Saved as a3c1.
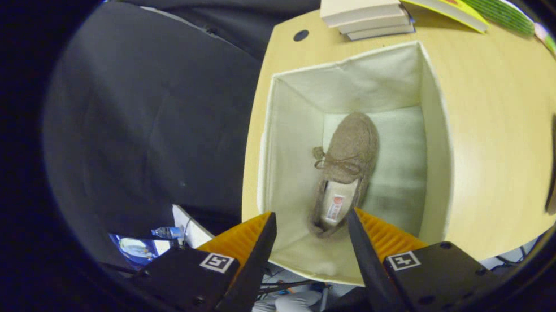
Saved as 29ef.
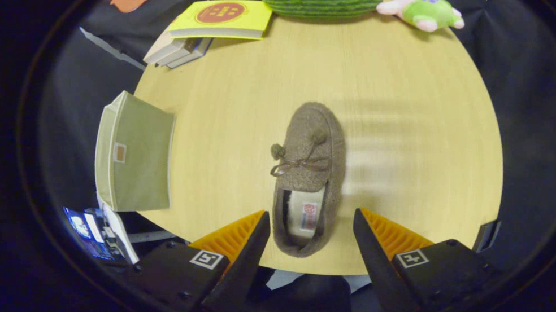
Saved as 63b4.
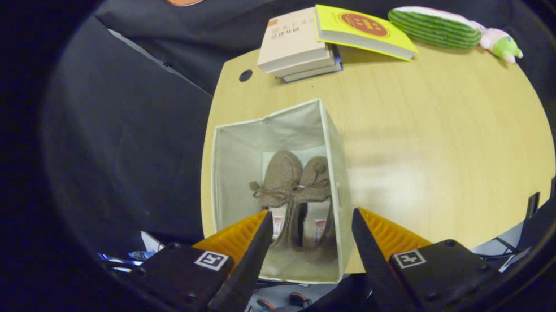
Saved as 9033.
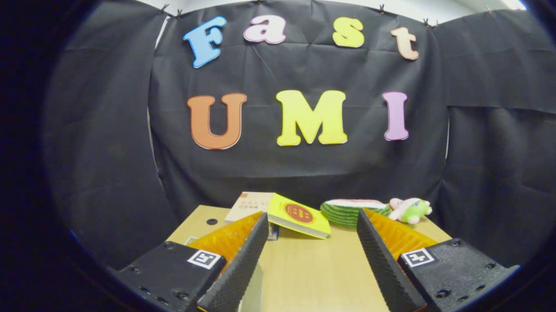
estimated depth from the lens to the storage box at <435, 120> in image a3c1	0.135 m
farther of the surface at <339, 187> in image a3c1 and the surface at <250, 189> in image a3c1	The surface at <250, 189> in image a3c1
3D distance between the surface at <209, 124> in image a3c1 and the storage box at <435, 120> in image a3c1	0.861 m
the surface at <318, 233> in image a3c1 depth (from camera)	0.275 m
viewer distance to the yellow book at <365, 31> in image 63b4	0.296 m
